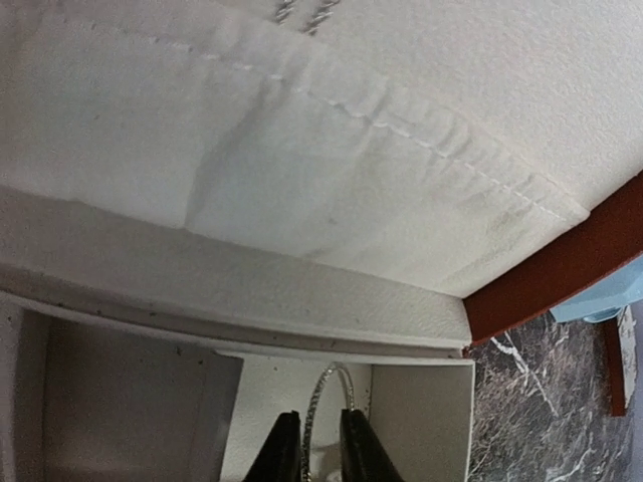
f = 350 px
(1) For this image, determine the depth of the spot at pixel [601, 293]. Answer in inches. Reply in plain English.
Solution: The spot at pixel [601, 293] lies at roughly 9.1 in from the camera.
(2) What's the straight distance from the spot at pixel [337, 194] over to the spot at pixel [547, 197] in inches? Reply in plain English.
Solution: The spot at pixel [547, 197] lies at a distance from the spot at pixel [337, 194] of about 2.1 in.
(3) Camera-to-spot at pixel [559, 437] range in inches? Reply in plain English.
Solution: The spot at pixel [559, 437] has a depth from the camera of 9.7 in.
(4) Pick the farther one: the spot at pixel [237, 222] or the spot at pixel [379, 432]. Reply in plain English.
Solution: Of the pair the spot at pixel [237, 222] and the spot at pixel [379, 432], the one farther out is the spot at pixel [379, 432].
